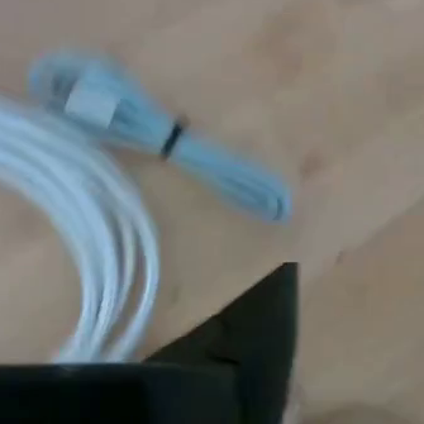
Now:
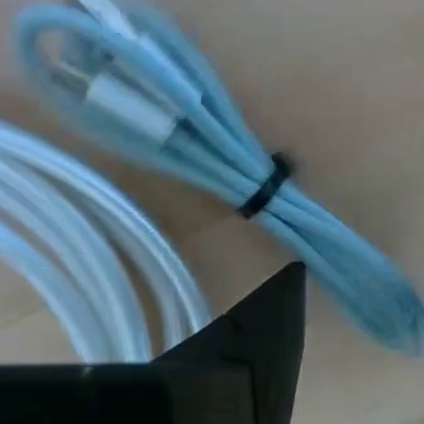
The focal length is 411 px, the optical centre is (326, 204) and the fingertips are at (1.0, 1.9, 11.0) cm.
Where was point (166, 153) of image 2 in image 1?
[111, 134]
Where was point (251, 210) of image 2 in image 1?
[165, 156]
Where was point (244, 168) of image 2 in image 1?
[155, 135]
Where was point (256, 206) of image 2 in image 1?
[167, 154]
